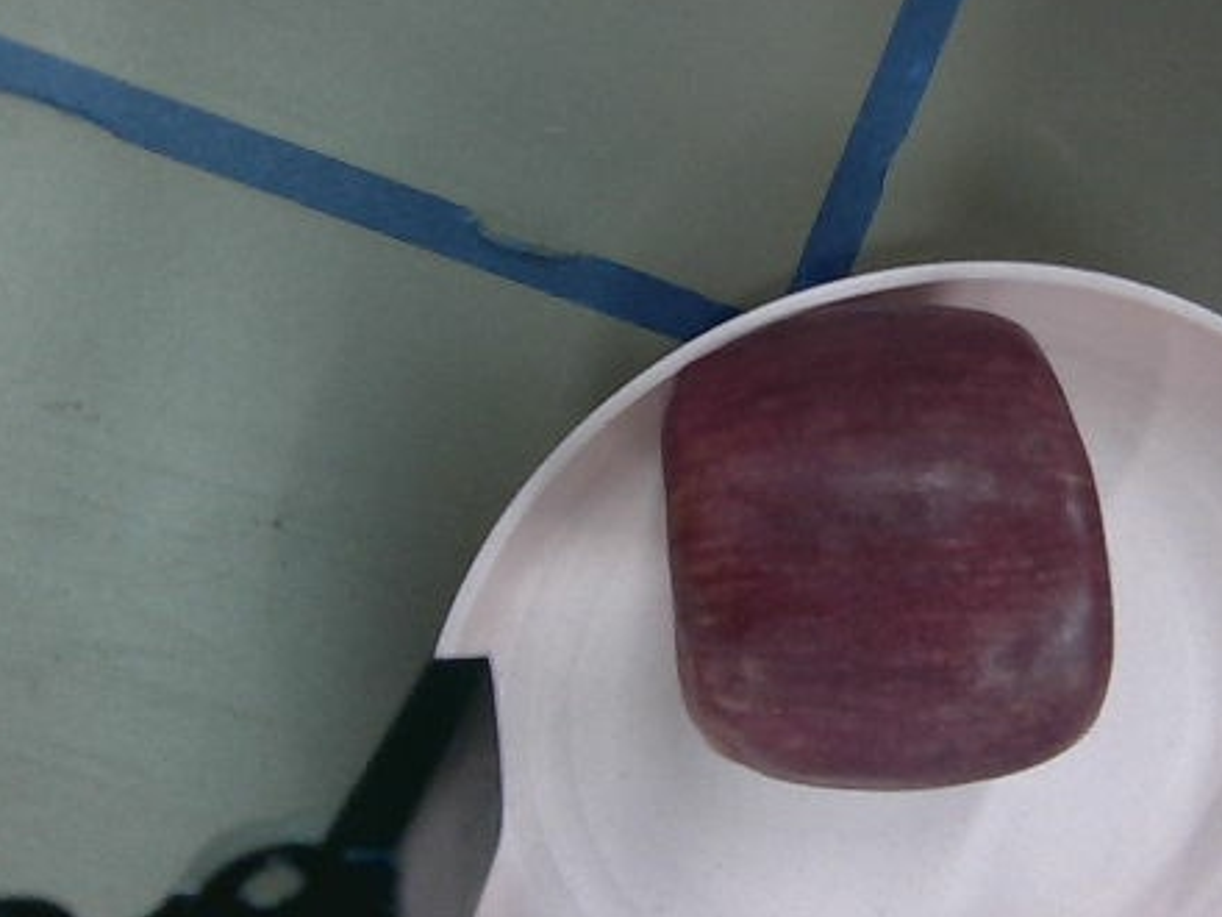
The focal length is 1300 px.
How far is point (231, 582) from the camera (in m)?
0.242
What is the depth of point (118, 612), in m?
0.241
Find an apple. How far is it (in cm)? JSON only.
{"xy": [881, 546], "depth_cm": 17.2}
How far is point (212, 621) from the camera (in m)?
0.243
